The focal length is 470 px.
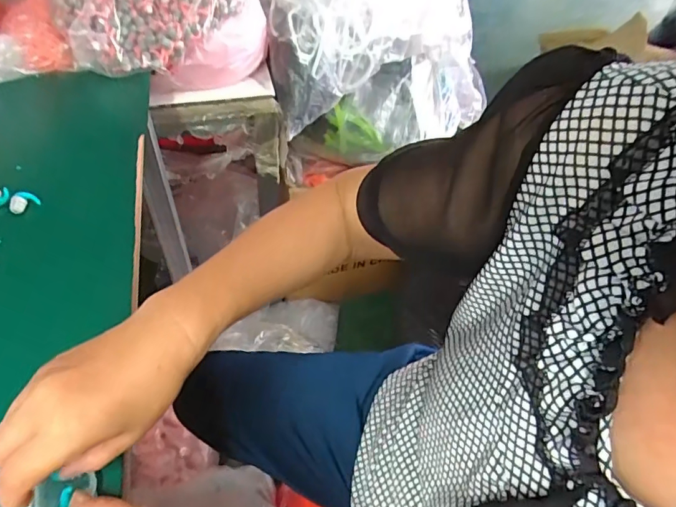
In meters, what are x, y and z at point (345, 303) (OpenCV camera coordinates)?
(0.019, 0.138, 1.297)

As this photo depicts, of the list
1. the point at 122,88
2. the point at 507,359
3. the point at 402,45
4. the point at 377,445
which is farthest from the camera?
the point at 402,45

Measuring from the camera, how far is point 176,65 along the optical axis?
668 millimetres

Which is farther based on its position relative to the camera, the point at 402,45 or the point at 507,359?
the point at 402,45

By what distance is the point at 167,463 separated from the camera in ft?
2.898

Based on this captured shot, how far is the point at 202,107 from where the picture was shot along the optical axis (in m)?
0.739

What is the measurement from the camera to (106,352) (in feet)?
0.883

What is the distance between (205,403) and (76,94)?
0.441 metres

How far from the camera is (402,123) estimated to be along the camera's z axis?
0.899 meters

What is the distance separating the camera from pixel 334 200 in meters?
0.393

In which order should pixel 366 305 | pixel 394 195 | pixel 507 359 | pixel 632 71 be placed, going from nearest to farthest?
pixel 632 71, pixel 507 359, pixel 394 195, pixel 366 305

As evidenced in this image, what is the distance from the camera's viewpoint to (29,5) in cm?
66.6

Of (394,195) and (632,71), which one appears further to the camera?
(394,195)

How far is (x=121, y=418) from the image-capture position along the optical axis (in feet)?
0.860

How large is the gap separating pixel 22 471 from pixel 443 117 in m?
0.926

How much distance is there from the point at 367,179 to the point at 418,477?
0.233 m

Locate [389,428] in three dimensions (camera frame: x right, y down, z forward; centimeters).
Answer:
(4.4, 15.5, 41.7)

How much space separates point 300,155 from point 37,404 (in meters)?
0.784

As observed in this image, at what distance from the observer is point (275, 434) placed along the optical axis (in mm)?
533

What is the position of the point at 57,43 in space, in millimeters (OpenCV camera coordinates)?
(-384, -287, 624)

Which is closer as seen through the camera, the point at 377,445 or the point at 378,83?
the point at 377,445

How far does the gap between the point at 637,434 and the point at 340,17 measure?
2.583 feet

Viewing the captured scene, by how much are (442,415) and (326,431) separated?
21.5 centimetres
